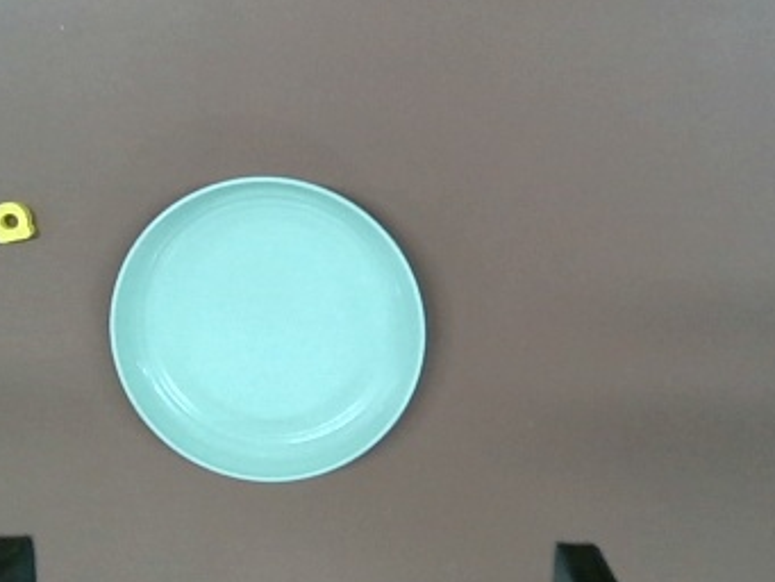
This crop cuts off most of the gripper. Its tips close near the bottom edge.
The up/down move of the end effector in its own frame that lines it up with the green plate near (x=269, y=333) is 4.6 cm down.
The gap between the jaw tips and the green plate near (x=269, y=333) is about 41.2 cm.
